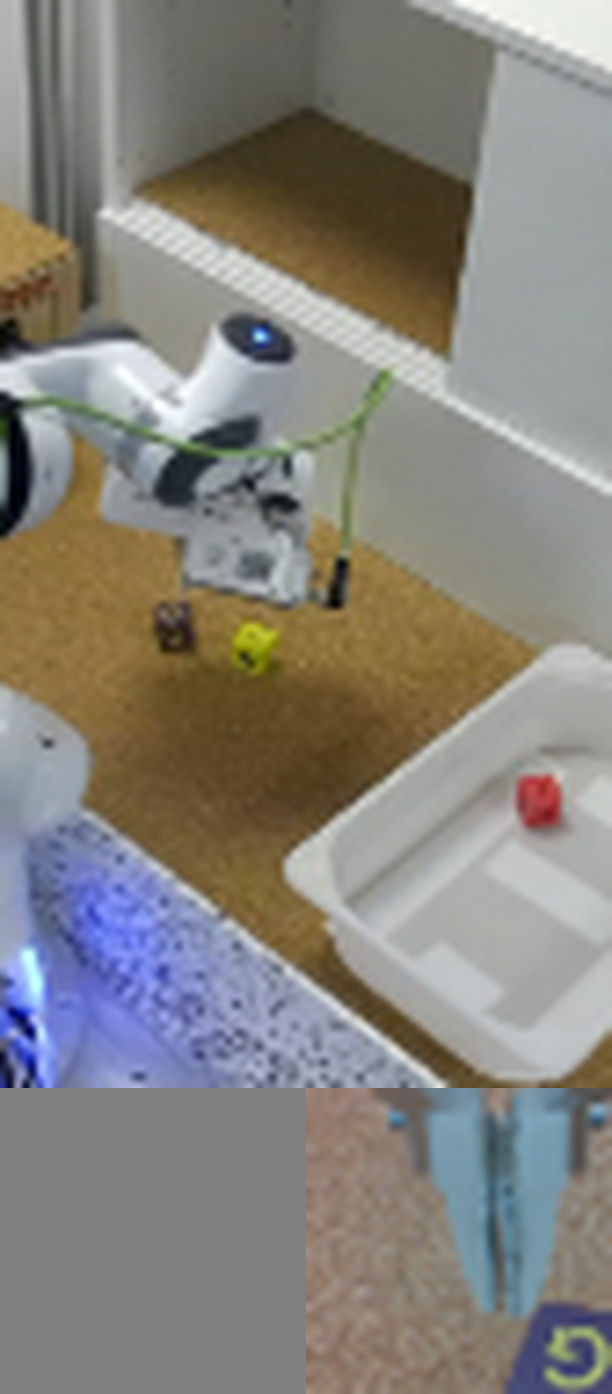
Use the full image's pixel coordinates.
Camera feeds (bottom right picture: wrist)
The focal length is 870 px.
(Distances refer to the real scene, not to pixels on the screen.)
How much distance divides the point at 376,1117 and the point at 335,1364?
0.400 ft

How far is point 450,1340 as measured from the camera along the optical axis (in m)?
0.291

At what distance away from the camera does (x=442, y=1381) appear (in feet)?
0.922

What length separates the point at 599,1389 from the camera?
0.229 meters

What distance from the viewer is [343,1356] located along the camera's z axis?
11.60 inches

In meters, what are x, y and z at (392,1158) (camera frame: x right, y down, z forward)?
(-0.026, -0.033, 0.352)

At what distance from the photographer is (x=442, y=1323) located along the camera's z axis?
11.65 inches

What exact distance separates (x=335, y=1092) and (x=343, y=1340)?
0.437 feet

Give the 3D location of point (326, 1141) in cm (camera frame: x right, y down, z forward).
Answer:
(-5.4, -4.1, 36.6)

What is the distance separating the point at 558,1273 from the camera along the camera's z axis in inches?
11.80

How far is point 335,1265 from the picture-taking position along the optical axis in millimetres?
322

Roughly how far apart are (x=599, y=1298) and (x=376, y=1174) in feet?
0.359

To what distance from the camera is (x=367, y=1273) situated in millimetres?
316

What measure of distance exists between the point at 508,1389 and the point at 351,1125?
172mm

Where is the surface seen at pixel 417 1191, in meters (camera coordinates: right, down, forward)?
(-0.016, -0.019, 0.338)

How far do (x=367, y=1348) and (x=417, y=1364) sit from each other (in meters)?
0.019

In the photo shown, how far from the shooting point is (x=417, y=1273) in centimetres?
31.2
